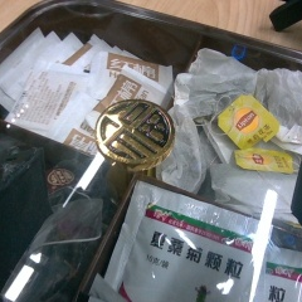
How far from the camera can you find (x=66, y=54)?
8.84 inches

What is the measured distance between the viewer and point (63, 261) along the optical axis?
11.9 cm

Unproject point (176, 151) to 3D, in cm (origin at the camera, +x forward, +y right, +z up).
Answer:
(15.9, 1.5, 0.0)

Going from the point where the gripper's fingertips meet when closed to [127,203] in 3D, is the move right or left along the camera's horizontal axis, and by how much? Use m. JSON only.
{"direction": "left", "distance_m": 0.019}

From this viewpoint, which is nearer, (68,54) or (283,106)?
(283,106)

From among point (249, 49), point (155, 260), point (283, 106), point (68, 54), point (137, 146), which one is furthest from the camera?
point (68, 54)

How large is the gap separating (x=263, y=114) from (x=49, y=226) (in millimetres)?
139

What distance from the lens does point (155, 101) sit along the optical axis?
20.7 centimetres

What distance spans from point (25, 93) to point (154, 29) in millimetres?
110

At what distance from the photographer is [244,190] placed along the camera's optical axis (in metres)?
0.145

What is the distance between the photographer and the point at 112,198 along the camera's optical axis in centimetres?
14.0

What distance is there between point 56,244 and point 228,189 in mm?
90

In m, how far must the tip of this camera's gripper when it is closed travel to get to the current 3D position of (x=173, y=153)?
0.046

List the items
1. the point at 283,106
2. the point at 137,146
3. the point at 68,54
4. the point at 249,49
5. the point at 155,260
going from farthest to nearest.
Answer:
the point at 68,54
the point at 249,49
the point at 283,106
the point at 155,260
the point at 137,146

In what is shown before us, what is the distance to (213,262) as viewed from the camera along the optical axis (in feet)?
0.403

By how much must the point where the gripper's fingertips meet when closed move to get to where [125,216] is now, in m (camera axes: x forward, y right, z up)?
(0.030, -0.021, -0.027)

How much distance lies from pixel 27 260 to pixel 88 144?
0.078 metres

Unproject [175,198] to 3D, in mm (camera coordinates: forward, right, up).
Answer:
(140, 12, -24)

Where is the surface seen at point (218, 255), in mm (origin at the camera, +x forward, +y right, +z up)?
(123, 30, -47)

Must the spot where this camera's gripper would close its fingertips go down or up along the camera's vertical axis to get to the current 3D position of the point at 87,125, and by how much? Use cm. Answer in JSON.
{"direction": "up", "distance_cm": 2.5}

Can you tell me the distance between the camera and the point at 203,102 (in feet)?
0.575

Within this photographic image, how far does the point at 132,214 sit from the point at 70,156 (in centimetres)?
4.7

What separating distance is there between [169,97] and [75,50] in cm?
9.0

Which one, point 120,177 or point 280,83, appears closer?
point 120,177

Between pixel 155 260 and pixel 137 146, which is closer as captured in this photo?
pixel 137 146

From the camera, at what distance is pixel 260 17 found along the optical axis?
12.45 inches

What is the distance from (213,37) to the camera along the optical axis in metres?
0.200
